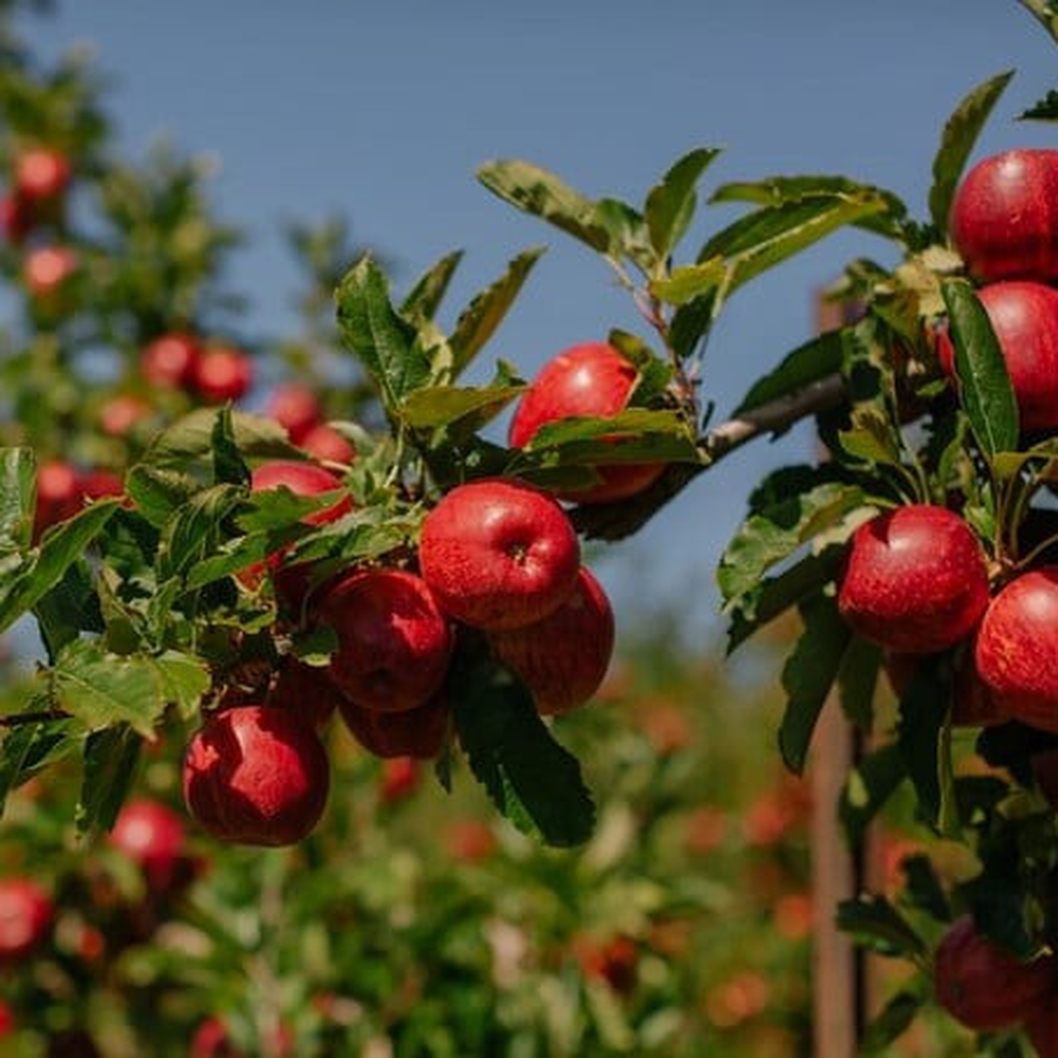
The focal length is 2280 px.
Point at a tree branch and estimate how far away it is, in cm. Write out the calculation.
Pixel: (714, 450)
Opposite edges: (583, 534), (840, 376)
Size in the image = sqrt((840 - 583)**2 + (534 - 376)**2) = 302 px
Actual size ~ 14.6 cm
Depth = focal length * actual size / size in the image = 2280 * 14.6 / 302 = 110.2 cm
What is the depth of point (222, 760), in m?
1.00
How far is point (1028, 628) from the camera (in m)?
0.98
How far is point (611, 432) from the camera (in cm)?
99.3
